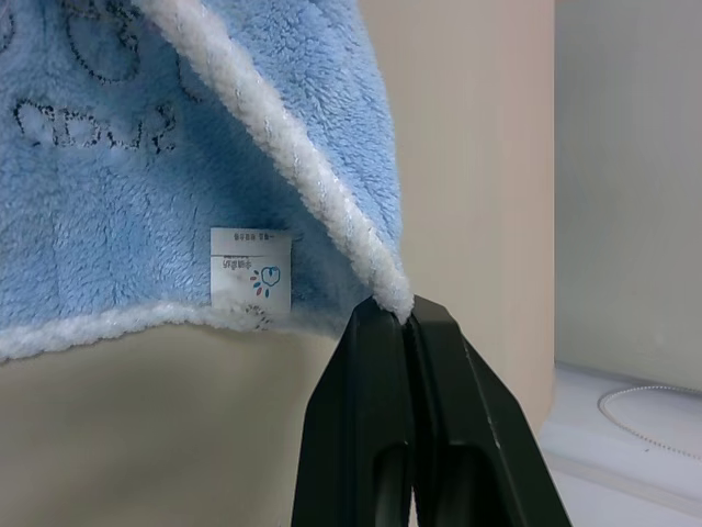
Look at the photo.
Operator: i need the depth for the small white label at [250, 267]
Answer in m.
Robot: ~0.114 metres
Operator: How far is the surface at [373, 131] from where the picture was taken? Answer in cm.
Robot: ~11.0 centimetres
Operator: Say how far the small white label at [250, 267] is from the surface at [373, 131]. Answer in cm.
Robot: ~4.7 centimetres
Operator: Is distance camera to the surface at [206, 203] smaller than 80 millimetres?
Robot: no
